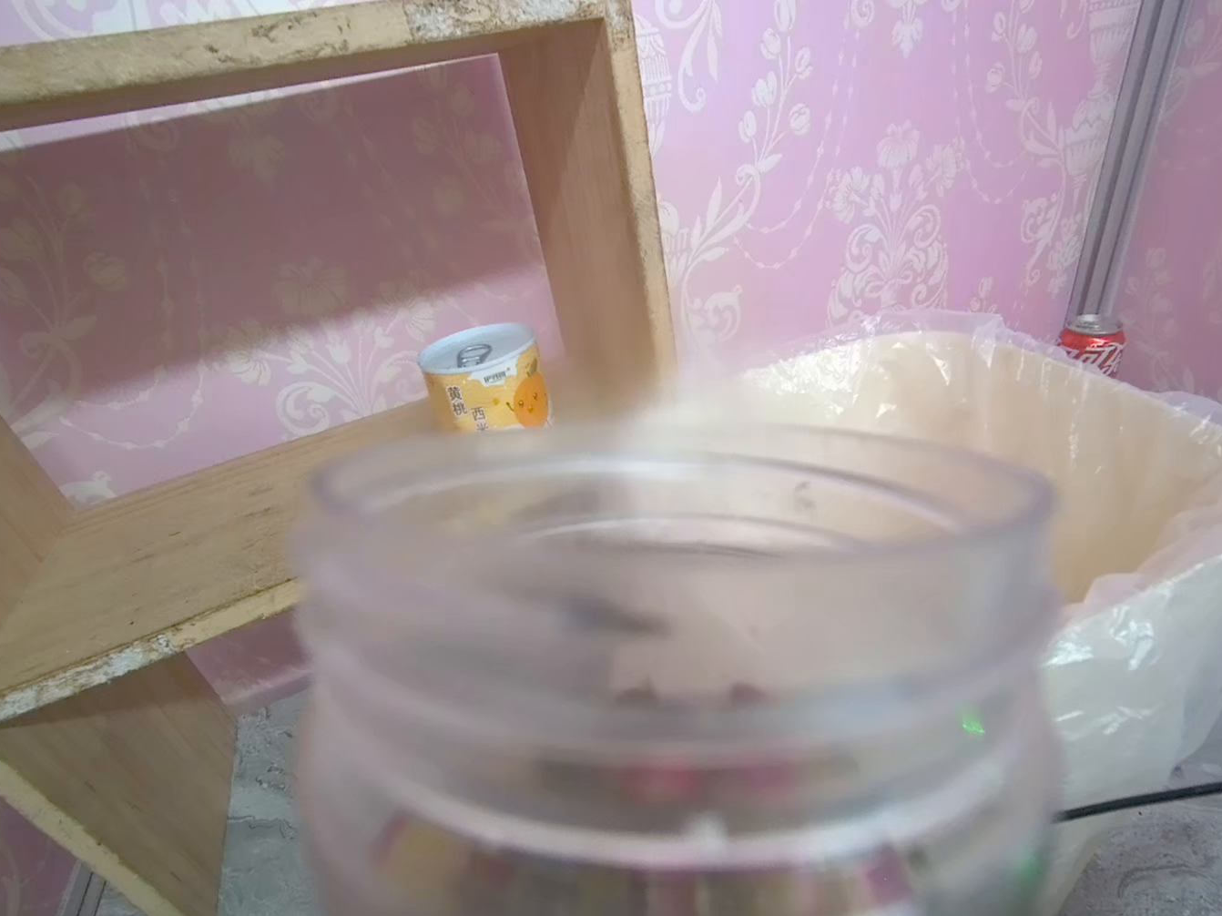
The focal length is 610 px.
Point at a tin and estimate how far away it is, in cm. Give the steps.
Position in the image: (481, 366)
Endpoints: (428, 393), (541, 370)
Apparent span = sqrt((541 - 428)^2 + (393 - 370)^2) = 115 px
True span: about 6.8 cm
Distance = focal length * true span / apparent span = 610 * 6.8 / 115 = 36.1 cm
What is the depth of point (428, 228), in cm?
48.3
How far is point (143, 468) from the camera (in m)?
0.477
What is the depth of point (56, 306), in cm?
41.5
